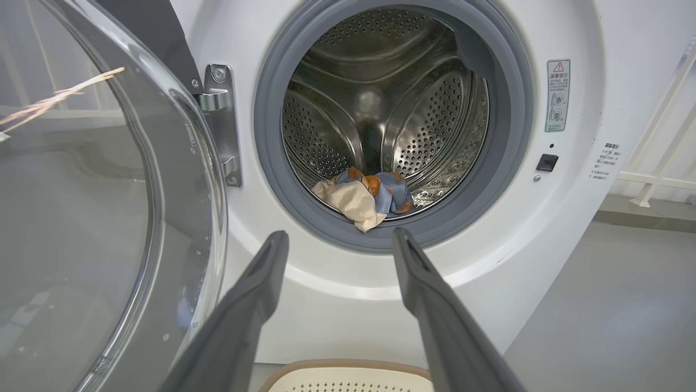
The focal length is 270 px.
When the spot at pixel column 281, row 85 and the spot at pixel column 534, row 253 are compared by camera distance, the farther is the spot at pixel column 534, row 253.
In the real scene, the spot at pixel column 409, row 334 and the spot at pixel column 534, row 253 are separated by 234 mm, point to point.
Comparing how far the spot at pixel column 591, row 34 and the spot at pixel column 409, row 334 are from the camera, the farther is the spot at pixel column 409, row 334.
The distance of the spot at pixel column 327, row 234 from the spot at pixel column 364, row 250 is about 58 mm.
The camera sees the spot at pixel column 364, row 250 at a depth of 383 mm.
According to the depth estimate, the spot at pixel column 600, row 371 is 542 mm from the camera.
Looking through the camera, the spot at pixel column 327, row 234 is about 370 mm away.
